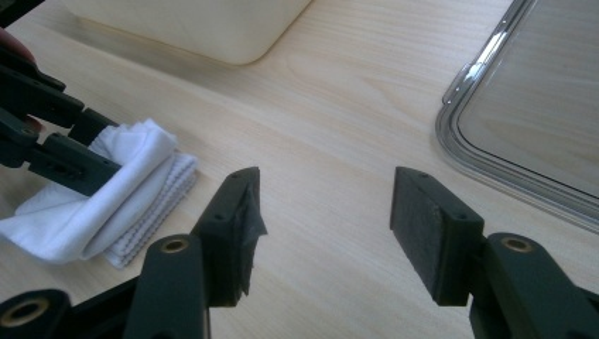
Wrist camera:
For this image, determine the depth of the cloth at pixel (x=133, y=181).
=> approximately 177 millimetres
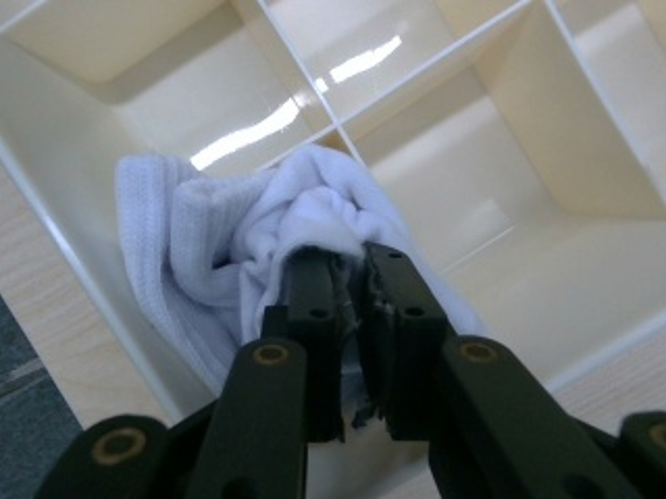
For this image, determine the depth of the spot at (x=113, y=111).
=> approximately 149 millimetres
